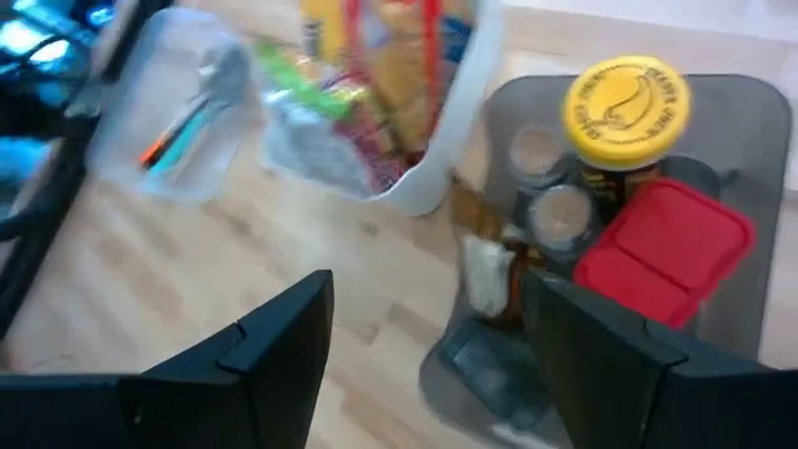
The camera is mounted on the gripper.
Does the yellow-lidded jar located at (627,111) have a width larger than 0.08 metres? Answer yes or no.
no
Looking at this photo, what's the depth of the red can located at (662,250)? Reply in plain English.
Approximately 0.178 metres.
